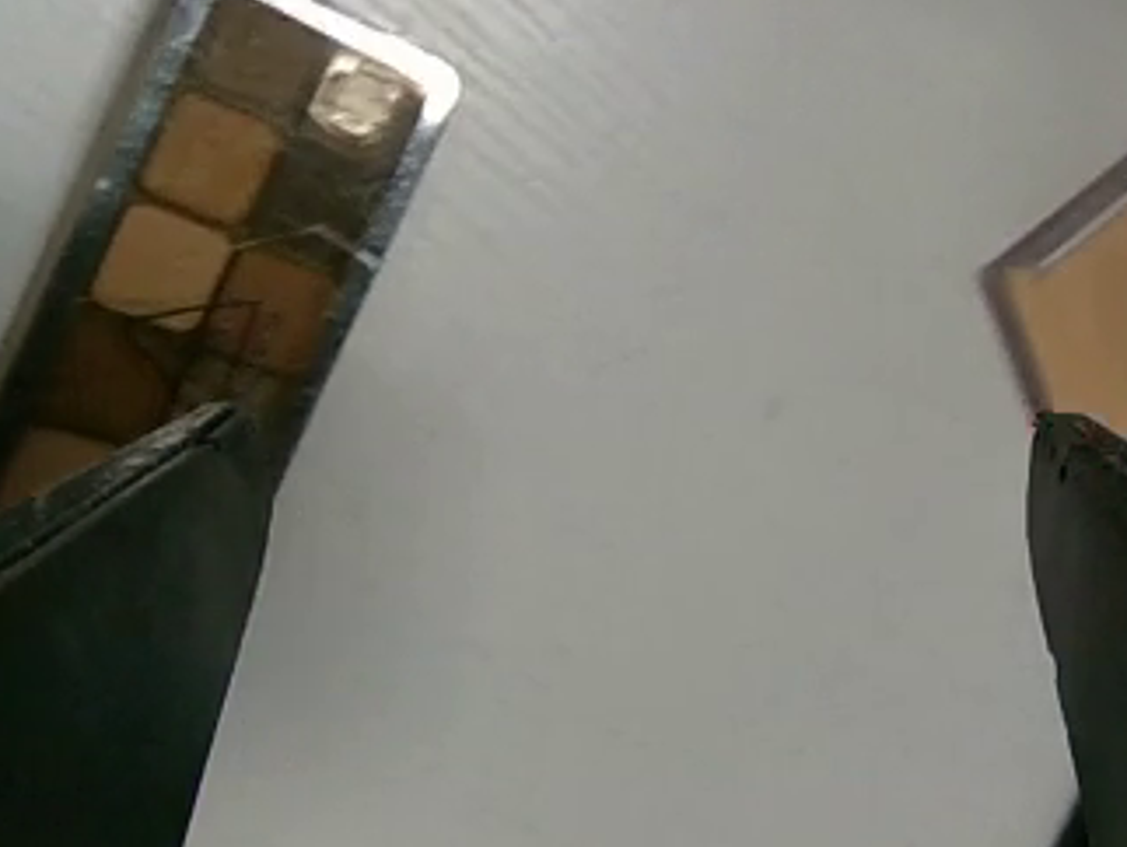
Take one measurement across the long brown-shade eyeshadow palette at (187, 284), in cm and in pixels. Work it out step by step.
True size ≈ 5.2 cm
Edges: (64, 227), (334, 353)
Apparent size = sqrt((334 - 64)^2 + (353 - 227)^2) = 298 px
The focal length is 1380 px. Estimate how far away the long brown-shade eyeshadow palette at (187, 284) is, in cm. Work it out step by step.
Depth = focal length * true size / apparent size = 1380 * 5.2 / 298 = 24.1 cm
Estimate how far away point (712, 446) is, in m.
0.312
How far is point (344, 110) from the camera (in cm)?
25.0
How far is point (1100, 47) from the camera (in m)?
0.347
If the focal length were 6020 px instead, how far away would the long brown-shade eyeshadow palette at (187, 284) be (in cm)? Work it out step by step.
Depth = focal length * true size / apparent size = 6020 * 5.2 / 298 = 105.0 cm
